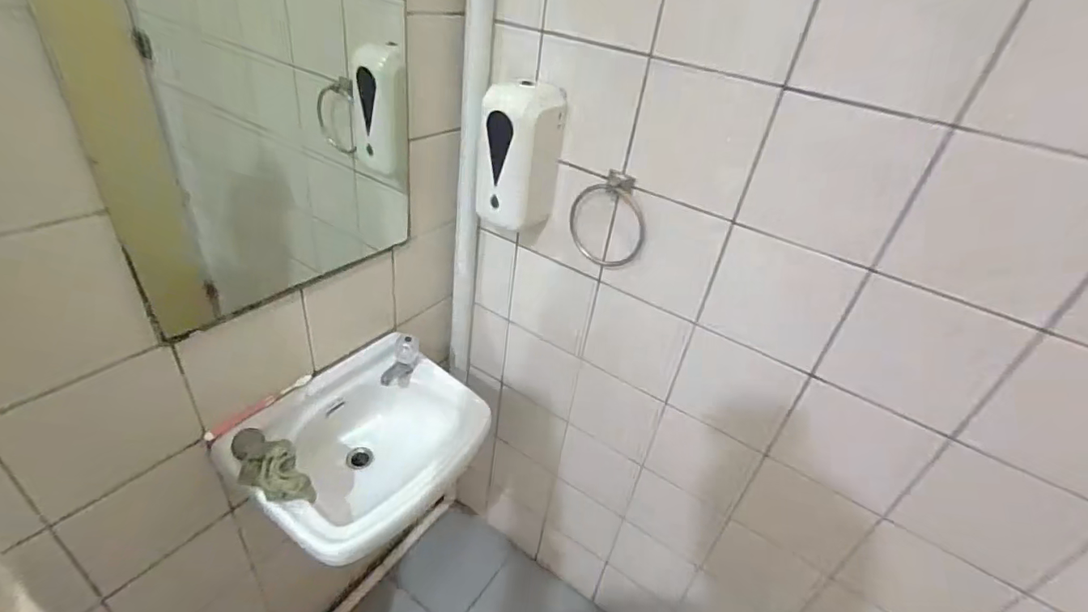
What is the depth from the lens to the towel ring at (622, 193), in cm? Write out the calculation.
Opposite edges: (609, 170), (609, 268)
Physical size across the view ≈ 17.5 cm
Size in pixels = 268 - 170 = 98 px
Focal length ≈ 500 px
Distance = focal length × physical size / size in pixels = 500 × 17.5 / 98 = 89.3 cm
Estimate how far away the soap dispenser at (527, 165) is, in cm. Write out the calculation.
Opposite edges: (526, 80), (514, 232)
Physical size across the view ≈ 27.3 cm
Size in pixels = √((526 - 514)² + (232 - 80)²) = 152 px
Distance = focal length × physical size / size in pixels = 500 × 27.3 / 152 = 89.8 cm
